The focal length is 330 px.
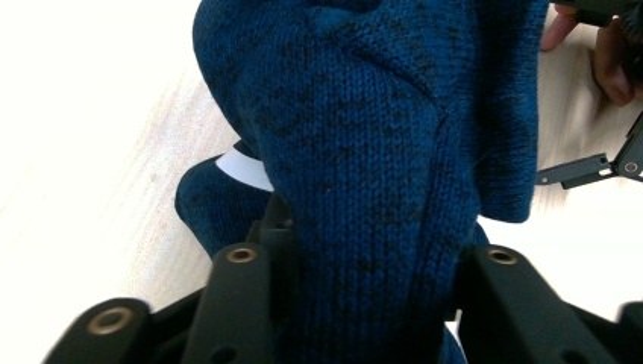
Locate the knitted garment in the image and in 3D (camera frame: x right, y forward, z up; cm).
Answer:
(379, 152), at (1.3, 7.2, 0.6)

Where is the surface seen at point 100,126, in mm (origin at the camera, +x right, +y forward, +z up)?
(-115, 170, 29)

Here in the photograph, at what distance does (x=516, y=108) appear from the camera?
3.61 inches

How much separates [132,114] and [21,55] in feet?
0.207

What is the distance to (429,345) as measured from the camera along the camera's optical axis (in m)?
0.074

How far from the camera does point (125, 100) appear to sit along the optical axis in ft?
0.575

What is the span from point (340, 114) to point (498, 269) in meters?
0.048

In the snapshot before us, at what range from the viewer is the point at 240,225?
0.400 feet

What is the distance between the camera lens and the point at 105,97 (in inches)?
6.83

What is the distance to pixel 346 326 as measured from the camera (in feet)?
0.233

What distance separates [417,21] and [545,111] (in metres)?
0.194

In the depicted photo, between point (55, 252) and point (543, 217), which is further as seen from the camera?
point (543, 217)

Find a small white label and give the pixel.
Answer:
[244, 167]

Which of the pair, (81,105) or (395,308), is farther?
(81,105)

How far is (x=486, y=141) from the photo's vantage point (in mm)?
97

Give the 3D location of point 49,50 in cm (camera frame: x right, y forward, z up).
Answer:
(-14.4, 17.3, 6.9)

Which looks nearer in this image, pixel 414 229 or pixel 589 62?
pixel 414 229

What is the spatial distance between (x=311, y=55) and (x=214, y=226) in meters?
0.079

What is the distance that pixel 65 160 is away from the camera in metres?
0.164
